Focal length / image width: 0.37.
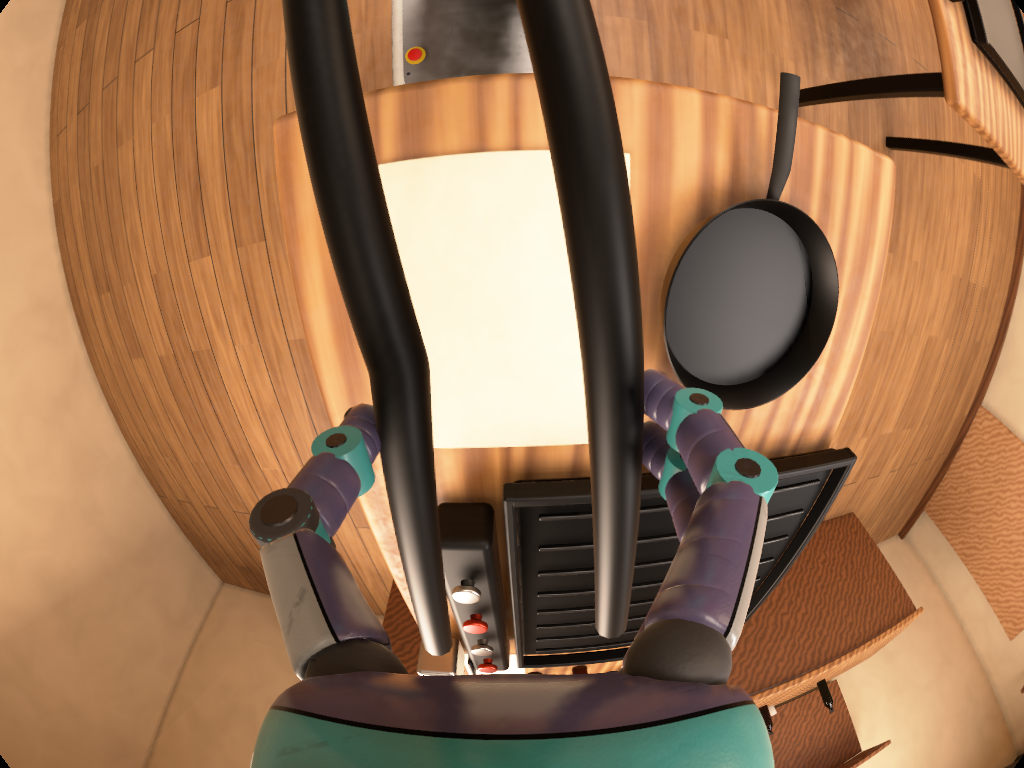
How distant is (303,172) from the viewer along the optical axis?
1.090 feet

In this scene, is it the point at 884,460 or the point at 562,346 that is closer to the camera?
the point at 562,346

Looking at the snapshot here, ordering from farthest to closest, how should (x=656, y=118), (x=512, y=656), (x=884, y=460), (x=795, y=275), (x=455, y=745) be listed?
(x=884, y=460), (x=512, y=656), (x=795, y=275), (x=656, y=118), (x=455, y=745)

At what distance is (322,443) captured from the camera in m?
0.096

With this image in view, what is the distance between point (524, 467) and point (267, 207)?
1177mm

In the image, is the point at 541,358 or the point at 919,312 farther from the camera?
the point at 919,312

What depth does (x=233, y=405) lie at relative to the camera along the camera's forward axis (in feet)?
4.462

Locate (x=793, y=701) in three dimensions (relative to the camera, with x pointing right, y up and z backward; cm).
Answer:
(170.0, -191.7, -126.0)

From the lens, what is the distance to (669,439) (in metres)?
0.097

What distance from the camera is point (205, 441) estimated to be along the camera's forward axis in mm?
1468

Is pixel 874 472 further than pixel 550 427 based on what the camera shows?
Yes

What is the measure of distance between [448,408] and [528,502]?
0.158 meters

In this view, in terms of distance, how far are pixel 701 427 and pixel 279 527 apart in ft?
0.322

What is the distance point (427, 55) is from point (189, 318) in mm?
1346

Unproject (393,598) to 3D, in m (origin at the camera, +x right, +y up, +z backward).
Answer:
(-0.598, -1.083, -1.651)

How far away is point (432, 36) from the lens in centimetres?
59.4

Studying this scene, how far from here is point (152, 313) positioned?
113.6cm

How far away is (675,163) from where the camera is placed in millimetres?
331

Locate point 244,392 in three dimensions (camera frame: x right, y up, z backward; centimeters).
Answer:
(-112.3, -3.6, -132.7)

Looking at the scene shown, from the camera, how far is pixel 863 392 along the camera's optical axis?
132.5 centimetres

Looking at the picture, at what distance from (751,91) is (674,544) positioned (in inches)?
52.06

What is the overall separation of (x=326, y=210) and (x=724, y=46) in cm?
139.7

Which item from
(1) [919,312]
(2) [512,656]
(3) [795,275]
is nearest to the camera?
(3) [795,275]
